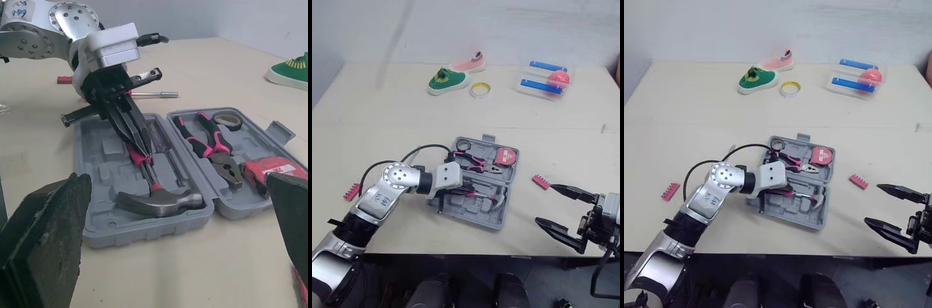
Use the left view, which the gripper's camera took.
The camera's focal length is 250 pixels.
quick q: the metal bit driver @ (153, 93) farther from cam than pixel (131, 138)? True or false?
true
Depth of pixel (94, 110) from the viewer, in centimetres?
29.1 centimetres
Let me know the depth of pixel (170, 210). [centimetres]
22.5 centimetres
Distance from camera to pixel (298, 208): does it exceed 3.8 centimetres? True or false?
true
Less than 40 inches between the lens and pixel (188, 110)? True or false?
true
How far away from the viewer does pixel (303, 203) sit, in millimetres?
74 millimetres
